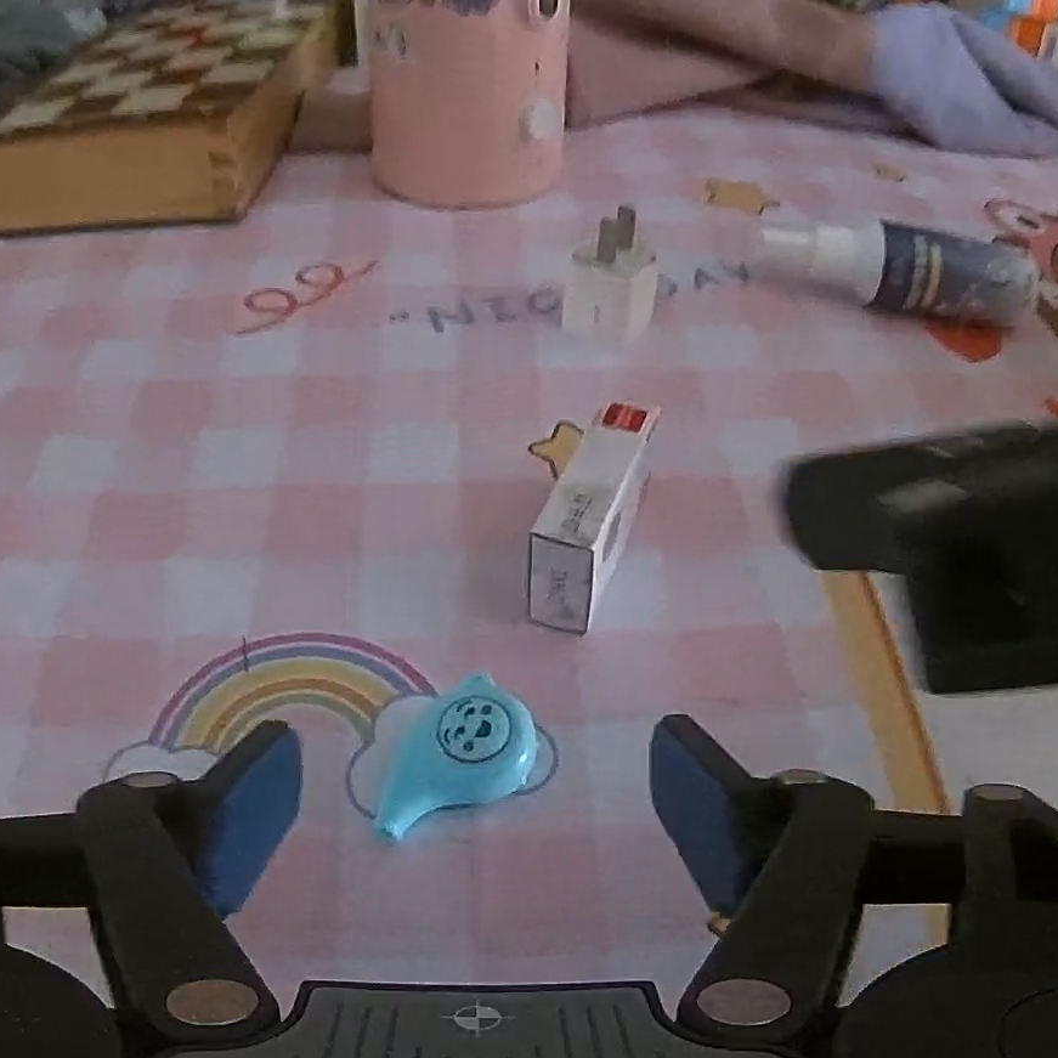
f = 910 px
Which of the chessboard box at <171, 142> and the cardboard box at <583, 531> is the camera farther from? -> the chessboard box
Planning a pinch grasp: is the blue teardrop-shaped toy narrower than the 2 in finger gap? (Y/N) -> Y
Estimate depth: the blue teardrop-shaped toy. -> roughly 7.2 in
